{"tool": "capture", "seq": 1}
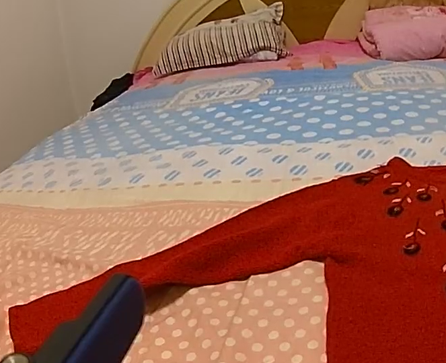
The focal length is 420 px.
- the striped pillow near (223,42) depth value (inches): 69.6
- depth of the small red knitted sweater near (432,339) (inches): 11.6
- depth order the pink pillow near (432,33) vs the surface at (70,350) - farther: pink pillow near (432,33)
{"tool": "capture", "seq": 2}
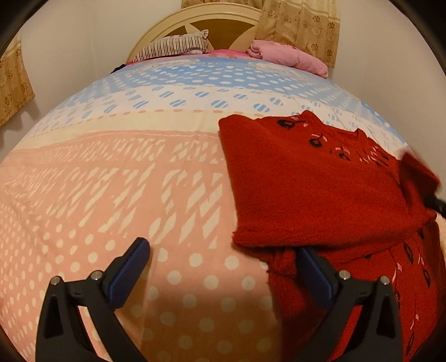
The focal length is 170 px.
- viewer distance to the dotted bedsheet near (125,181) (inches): 6.1
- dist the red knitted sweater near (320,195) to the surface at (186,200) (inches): 4.3
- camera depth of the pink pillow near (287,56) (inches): 31.8
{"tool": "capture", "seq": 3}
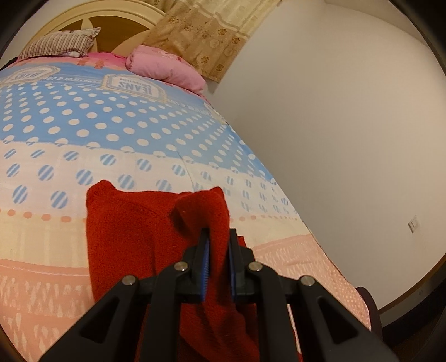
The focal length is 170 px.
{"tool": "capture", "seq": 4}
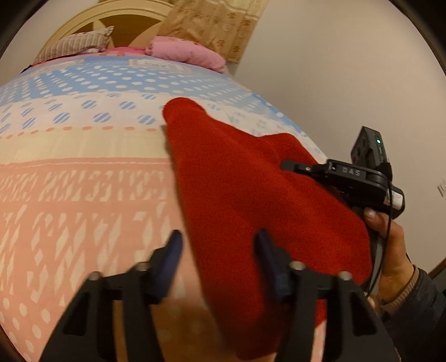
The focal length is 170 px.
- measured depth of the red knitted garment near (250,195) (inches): 5.0
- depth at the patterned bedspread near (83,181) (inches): 5.0
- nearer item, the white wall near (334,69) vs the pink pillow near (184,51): pink pillow
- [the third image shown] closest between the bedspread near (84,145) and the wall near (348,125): bedspread
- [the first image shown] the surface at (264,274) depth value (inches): 17.6
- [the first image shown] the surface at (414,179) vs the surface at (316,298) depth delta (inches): 6.7
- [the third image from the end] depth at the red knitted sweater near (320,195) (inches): 4.5
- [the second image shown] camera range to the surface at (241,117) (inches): 7.3
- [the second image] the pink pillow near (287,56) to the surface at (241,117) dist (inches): 43.9
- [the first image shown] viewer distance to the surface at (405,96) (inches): 37.6
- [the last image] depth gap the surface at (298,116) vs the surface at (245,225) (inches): 51.6
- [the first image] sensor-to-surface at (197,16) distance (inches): 79.4
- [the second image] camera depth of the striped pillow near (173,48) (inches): 37.7
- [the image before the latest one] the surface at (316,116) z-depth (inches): 47.4
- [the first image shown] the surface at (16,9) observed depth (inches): 74.1
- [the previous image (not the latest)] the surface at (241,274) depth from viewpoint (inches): 3.0
